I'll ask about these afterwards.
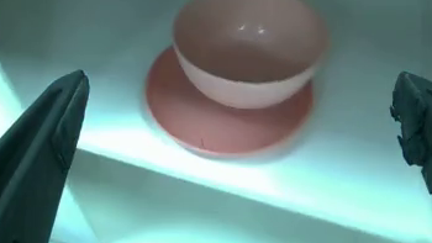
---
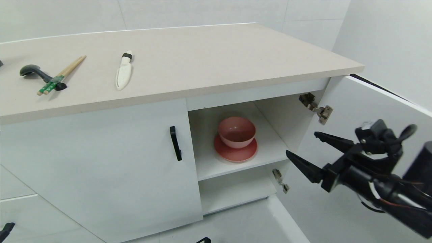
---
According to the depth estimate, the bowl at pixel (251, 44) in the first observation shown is 0.426 m from the camera.
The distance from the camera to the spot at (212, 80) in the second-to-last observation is 0.347 m.
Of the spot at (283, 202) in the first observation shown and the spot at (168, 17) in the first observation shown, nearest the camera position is the spot at (283, 202) in the first observation shown.
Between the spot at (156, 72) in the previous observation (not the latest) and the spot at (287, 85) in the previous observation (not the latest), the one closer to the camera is the spot at (287, 85) in the previous observation (not the latest).
